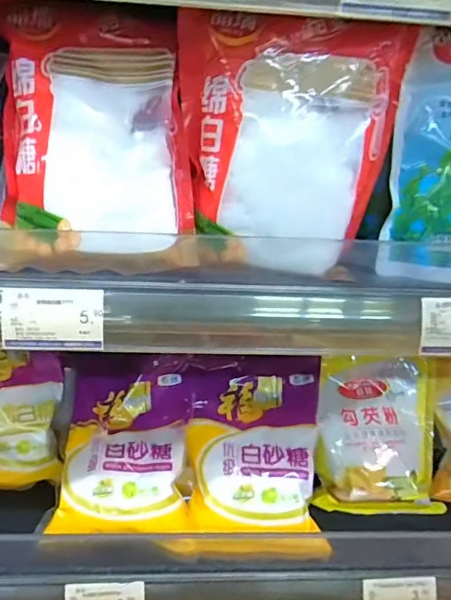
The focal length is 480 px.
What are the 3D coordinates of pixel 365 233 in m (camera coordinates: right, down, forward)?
(0.109, -0.051, 0.395)

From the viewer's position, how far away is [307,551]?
41.2 cm

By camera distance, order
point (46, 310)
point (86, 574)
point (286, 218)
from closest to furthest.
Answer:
point (46, 310), point (286, 218), point (86, 574)

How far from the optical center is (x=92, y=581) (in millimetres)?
375

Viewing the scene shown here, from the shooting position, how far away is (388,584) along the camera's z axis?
16.37 inches

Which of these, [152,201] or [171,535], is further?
[171,535]

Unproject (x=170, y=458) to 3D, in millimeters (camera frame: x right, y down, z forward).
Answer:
(-51, 147, 427)

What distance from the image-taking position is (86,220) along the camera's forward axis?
1.039 feet

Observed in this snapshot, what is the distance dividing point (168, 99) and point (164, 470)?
0.30m

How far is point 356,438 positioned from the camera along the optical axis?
0.49m

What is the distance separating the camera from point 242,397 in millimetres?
489

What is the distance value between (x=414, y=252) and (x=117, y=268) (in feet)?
0.71

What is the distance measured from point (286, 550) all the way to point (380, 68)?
0.38 meters

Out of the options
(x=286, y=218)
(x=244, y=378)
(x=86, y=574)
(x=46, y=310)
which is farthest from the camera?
(x=244, y=378)

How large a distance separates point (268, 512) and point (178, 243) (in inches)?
9.82

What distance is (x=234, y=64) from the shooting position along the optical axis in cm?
31.5

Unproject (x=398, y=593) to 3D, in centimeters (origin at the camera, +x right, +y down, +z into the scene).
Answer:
(15.1, 25.9, 41.4)

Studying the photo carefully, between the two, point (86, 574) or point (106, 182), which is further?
point (86, 574)

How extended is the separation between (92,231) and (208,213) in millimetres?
82

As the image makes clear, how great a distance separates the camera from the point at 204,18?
31.3cm

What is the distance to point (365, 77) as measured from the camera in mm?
317

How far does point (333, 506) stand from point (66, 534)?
10.50 inches
